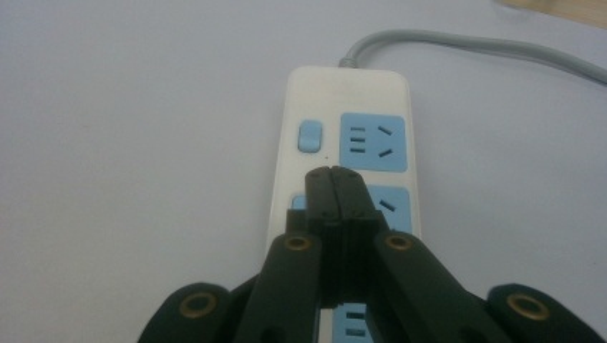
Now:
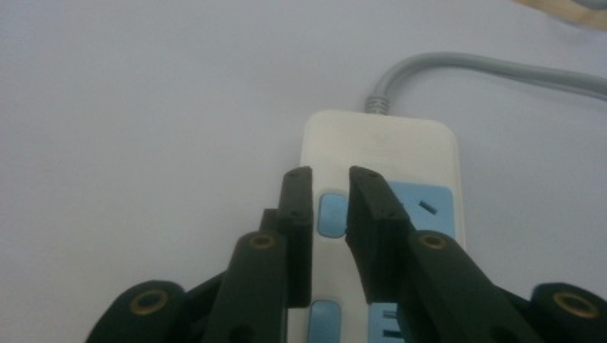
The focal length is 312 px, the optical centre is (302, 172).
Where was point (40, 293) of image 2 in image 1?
[79, 214]
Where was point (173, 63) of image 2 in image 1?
[184, 45]
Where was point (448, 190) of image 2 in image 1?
[401, 118]
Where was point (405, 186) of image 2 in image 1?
[367, 116]
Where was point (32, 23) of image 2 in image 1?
[71, 19]
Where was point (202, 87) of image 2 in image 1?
[207, 62]
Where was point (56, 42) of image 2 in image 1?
[90, 32]
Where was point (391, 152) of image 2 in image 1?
[356, 93]
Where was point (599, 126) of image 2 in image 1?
[535, 82]
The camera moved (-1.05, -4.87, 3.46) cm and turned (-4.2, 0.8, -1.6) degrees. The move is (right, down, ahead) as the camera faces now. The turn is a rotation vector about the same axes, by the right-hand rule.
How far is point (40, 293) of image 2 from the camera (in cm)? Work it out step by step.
In image 1: (79, 214)
Lens distortion: small
Without the rotation = (79, 214) rotated by (4.2, -0.8, 1.6) degrees = (73, 185)
Shift in y = 185 - 293 = -108 px
Pixels from centre = 185 - 172 = 13 px
Depth = (focal length * move down - pixels from centre * move ahead) / shift = (312 * (-4.87) - 13 * 3.46) / (-108) = (-1519.44 - 44.98) / (-108) = -1564.42 / (-108) = 14.5 cm
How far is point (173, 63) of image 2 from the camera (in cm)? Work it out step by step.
In image 1: (184, 45)
Lens distortion: small
Without the rotation = (184, 45) rotated by (4.2, -0.8, 1.6) degrees = (179, 13)
Shift in y = 13 - 63 = -50 px
Pixels from centre = 13 - 172 = -159 px
Depth = (focal length * move down - pixels from centre * move ahead) / shift = (312 * (-4.87) - (-159) * 3.46) / (-50) = (-1519.44 - (-550.14)) / (-50) = -969.3 / (-50) = 19.4 cm
